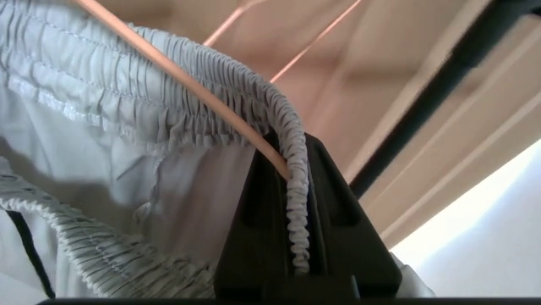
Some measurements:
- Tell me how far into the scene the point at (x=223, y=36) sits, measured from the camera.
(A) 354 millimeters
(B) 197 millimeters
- A
